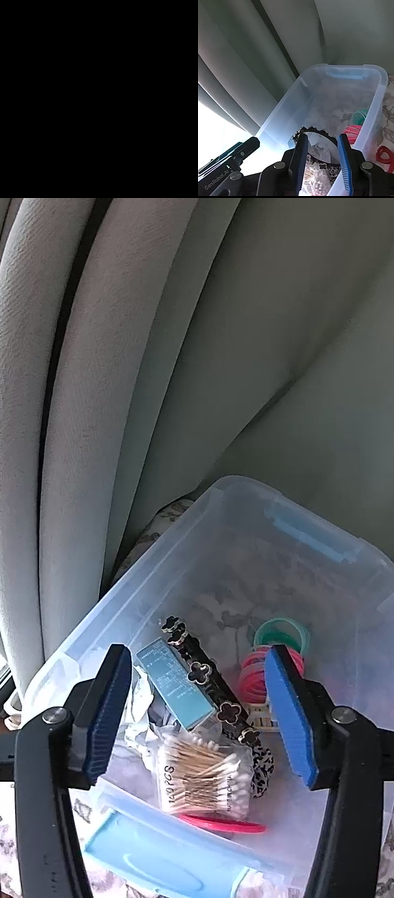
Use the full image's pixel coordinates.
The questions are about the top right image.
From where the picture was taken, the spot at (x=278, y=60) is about 16.0 inches away.
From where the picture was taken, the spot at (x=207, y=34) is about 9.1 inches away.
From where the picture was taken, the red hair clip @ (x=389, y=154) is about 9.5 inches away.
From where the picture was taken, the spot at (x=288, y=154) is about 3.7 inches away.
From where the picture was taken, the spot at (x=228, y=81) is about 11.1 inches away.
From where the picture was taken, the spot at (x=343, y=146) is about 3.9 inches away.
